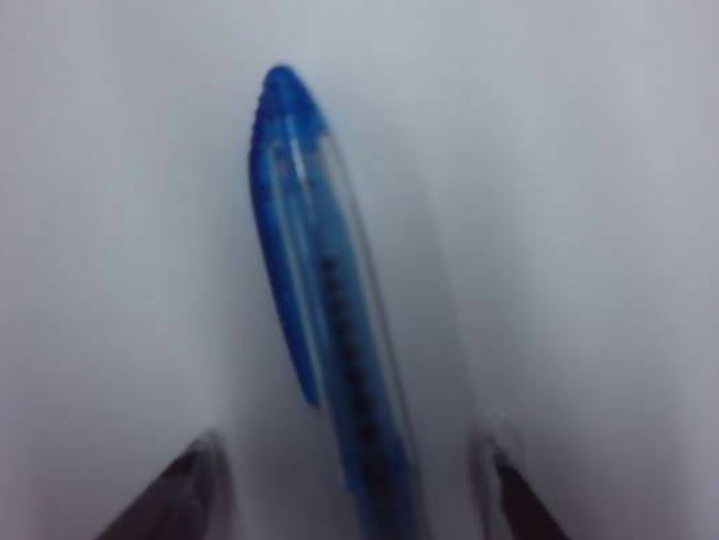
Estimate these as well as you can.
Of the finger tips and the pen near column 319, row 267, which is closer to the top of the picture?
The pen near column 319, row 267
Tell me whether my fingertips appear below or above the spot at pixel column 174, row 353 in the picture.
Below
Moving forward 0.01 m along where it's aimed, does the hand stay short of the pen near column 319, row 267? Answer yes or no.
Yes
